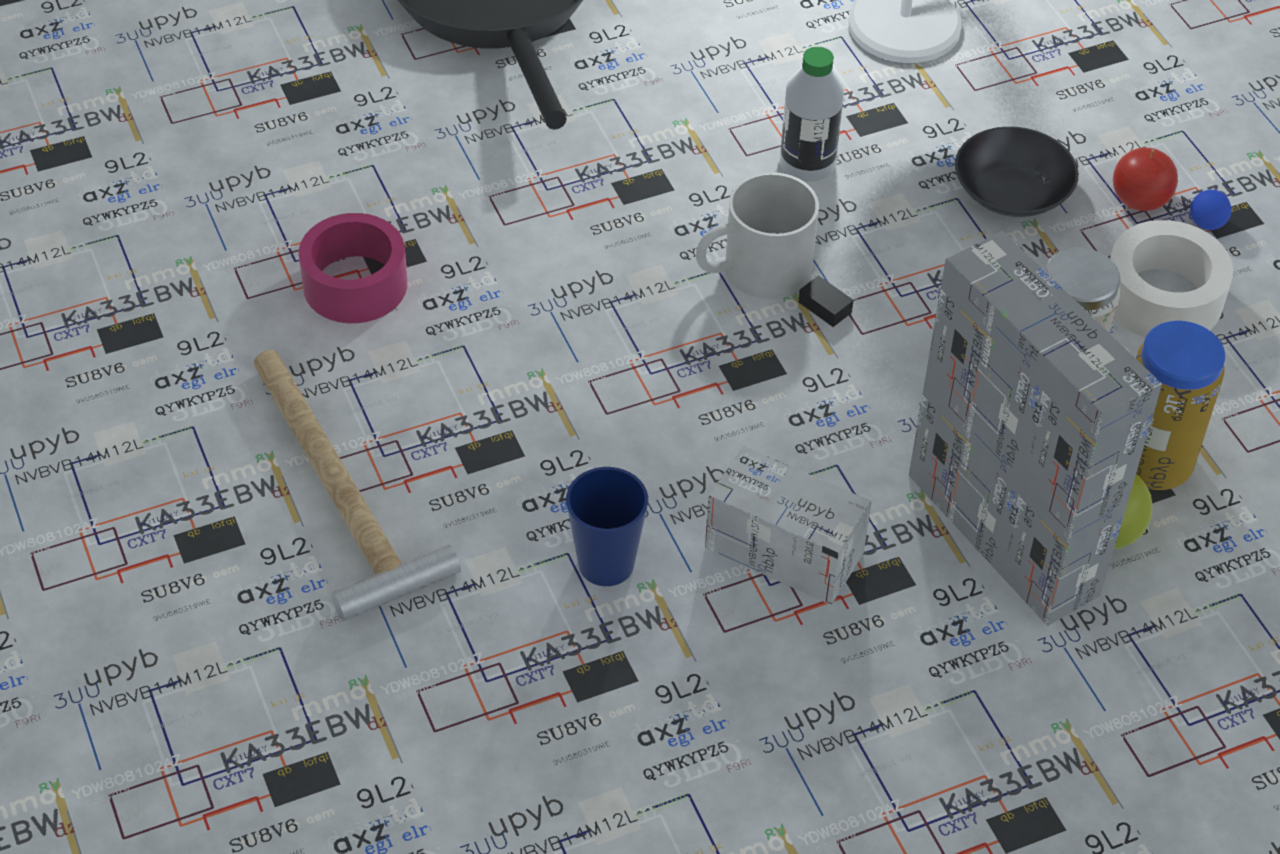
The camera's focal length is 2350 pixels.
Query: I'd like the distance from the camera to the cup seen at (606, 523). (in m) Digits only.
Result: 2.05
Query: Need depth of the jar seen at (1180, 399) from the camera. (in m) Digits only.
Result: 2.01
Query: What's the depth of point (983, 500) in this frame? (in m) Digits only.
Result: 2.02
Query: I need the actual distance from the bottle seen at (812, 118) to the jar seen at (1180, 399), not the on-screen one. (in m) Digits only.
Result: 0.49
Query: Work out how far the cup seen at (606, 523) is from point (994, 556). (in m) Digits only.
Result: 0.34
